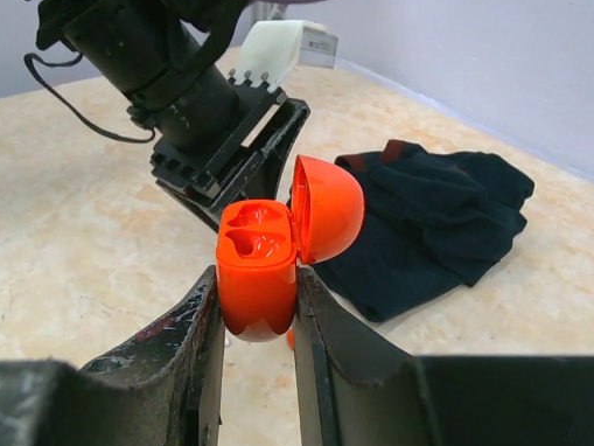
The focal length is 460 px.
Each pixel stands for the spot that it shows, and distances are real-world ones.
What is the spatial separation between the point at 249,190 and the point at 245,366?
132 mm

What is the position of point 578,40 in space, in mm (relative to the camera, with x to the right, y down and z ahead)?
(341, -222, 560)

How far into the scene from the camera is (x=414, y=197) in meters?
0.41

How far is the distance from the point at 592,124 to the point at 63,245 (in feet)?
2.07

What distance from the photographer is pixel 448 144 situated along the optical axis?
0.64 metres

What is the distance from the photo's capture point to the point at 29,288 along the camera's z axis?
14.75 inches

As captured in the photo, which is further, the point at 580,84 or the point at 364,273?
the point at 580,84

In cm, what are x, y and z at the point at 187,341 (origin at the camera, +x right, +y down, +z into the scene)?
(-2.1, 2.2, 8.6)

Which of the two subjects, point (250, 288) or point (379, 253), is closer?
point (250, 288)

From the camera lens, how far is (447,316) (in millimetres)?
399

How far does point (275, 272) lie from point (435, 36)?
27.30 inches

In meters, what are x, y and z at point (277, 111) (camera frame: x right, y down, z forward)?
(-0.014, -0.077, 0.315)

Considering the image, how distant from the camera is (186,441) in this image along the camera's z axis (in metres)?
0.07

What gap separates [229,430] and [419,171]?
28.3cm

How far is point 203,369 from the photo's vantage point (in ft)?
0.28

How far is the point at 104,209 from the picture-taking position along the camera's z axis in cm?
46.3

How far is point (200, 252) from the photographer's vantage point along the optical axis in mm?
428

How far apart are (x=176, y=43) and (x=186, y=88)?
0.03 metres

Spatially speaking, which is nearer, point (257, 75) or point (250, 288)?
point (250, 288)

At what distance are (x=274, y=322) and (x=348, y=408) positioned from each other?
6.1 cm

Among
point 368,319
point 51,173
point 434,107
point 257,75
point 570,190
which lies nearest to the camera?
point 257,75

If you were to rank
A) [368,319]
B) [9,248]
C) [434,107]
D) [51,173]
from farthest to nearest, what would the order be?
[434,107] → [51,173] → [9,248] → [368,319]

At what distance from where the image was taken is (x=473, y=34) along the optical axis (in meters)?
0.65
